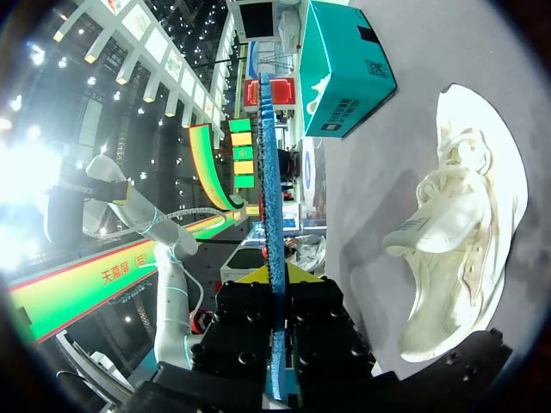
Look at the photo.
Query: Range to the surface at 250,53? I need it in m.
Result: 6.25 m
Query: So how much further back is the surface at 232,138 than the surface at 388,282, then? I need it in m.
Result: 7.55 m
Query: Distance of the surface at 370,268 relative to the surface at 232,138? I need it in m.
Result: 8.35 m
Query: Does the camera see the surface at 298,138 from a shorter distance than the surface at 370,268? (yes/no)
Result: no
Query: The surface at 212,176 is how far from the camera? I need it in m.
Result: 7.65 m
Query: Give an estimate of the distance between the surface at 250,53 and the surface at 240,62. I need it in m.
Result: 1.37 m
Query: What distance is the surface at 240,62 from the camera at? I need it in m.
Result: 7.33 m
